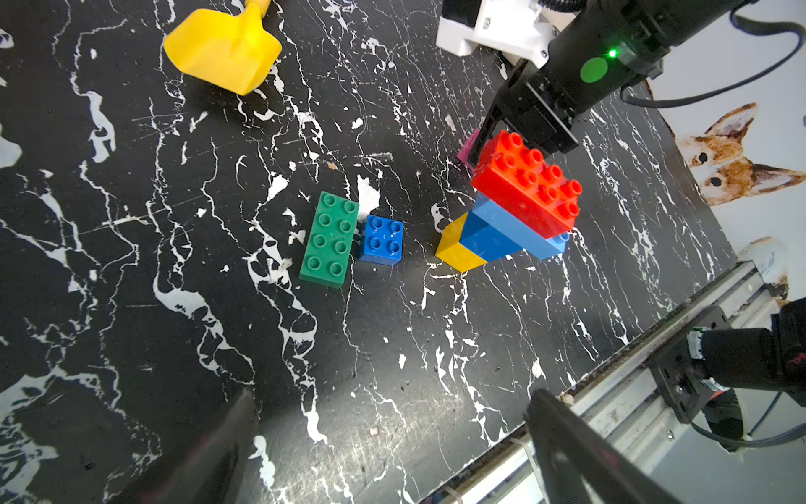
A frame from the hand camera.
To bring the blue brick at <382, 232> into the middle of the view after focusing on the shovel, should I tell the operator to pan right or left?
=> right
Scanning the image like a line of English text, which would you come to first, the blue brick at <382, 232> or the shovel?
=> the shovel
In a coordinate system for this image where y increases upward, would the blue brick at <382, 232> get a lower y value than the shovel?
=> yes
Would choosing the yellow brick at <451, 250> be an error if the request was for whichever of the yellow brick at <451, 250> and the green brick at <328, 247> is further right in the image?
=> no
